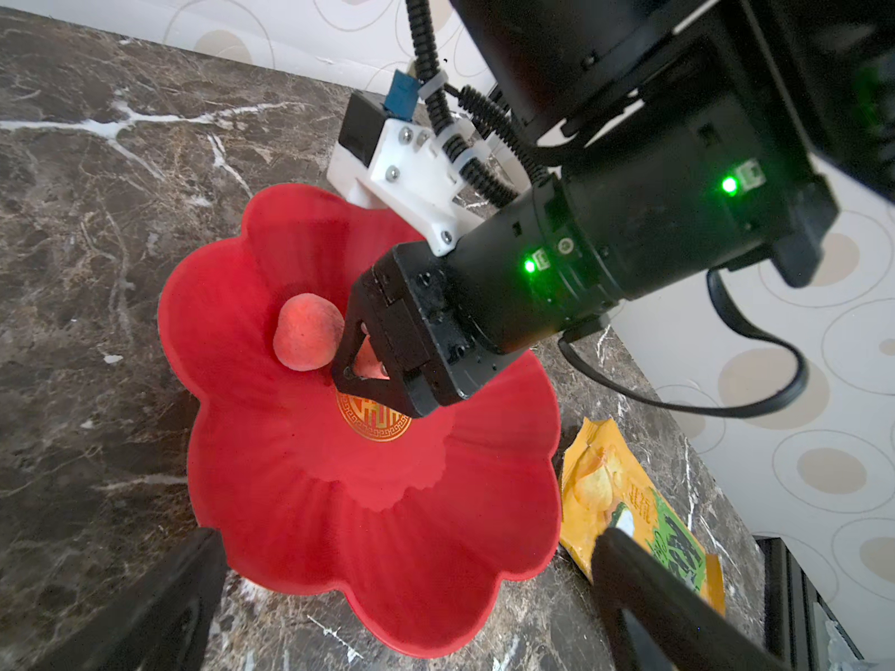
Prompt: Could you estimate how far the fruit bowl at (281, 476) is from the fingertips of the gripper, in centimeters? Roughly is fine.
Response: That's about 11 centimeters.

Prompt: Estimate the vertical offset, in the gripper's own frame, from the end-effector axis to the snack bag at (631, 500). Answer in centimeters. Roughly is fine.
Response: In the end effector's frame, the vertical correction needed to align with the snack bag at (631, 500) is 19 centimeters down.

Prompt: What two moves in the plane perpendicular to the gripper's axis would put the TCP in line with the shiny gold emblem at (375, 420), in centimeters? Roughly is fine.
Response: Move the gripper 2 centimeters to the left and 7 centimeters down.

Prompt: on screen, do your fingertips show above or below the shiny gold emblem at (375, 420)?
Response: In the photo, the fingertips are below the shiny gold emblem at (375, 420).

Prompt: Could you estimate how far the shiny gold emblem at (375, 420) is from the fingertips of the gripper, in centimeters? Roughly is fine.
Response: That's about 15 centimeters.

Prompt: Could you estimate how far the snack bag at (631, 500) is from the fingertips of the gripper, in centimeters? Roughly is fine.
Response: That's about 33 centimeters.

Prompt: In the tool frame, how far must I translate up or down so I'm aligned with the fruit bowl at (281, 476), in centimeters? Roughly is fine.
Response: The gripper's vertical error to the fruit bowl at (281, 476), expressed in its own frame, is 6 centimeters down.

